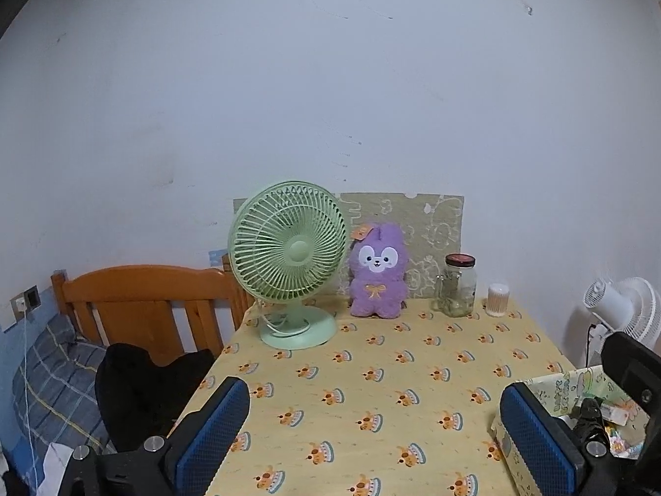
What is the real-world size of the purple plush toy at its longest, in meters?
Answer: About 0.22 m.
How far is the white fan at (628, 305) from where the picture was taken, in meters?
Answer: About 0.66 m.
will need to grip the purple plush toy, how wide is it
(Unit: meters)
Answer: About 0.12 m.
